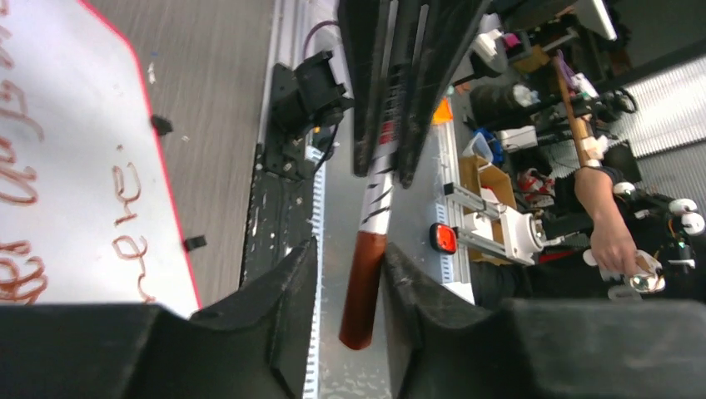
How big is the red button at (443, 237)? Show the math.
Real span ~ 6.6 cm
Endpoints: (443, 224), (443, 253)
Apparent span = 253 - 224 = 29 px
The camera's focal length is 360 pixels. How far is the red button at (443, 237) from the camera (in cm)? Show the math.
Distance = focal length * real span / apparent span = 360 * 6.6 / 29 = 81.9 cm
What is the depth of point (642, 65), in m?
3.041
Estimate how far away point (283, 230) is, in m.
0.524
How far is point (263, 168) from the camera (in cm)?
52.6
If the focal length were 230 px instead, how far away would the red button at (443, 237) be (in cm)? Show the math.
Distance = focal length * real span / apparent span = 230 * 6.6 / 29 = 52.3 cm
